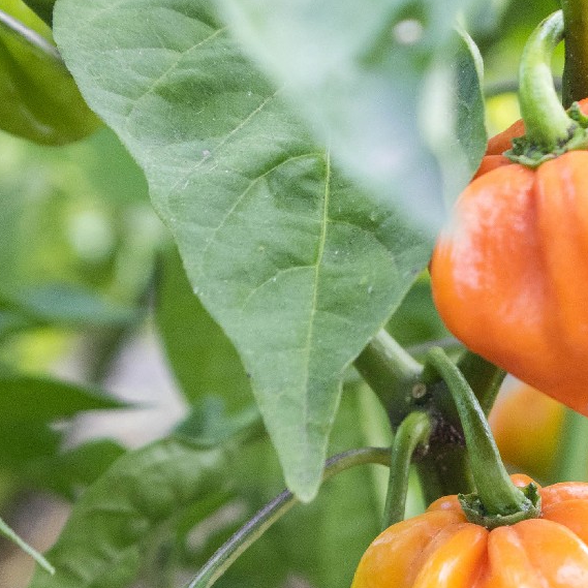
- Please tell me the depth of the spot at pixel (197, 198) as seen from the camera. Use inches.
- 8.1 in
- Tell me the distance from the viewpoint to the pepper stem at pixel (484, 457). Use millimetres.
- 220 mm
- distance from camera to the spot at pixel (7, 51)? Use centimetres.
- 24.5 cm
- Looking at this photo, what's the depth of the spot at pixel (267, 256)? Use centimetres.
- 20.3 cm
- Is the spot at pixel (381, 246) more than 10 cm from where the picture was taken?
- yes
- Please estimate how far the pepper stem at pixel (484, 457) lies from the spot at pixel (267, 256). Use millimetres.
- 36 mm
